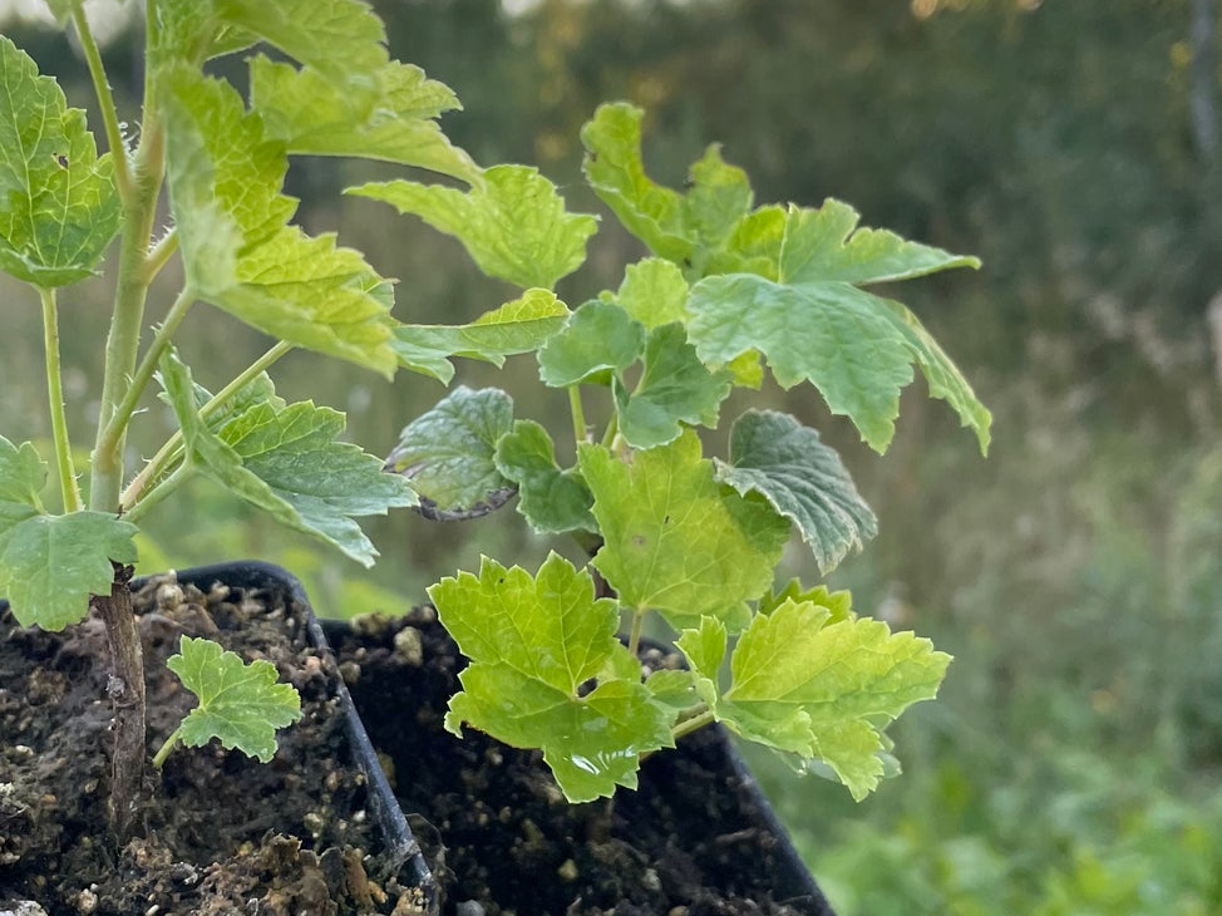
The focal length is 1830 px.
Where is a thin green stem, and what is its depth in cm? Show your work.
Location: (128, 316)
Edges: (104, 510), (152, 113)
Size in pixels = √((152 - 104)² + (510 - 113)²) = 400 px
True size ≈ 4.9 cm
Depth = focal length × true size / size in pixels = 1830 × 4.9 / 400 = 22.4 cm
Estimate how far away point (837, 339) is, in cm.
23.2
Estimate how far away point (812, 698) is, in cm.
24.3
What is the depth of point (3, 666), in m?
0.28
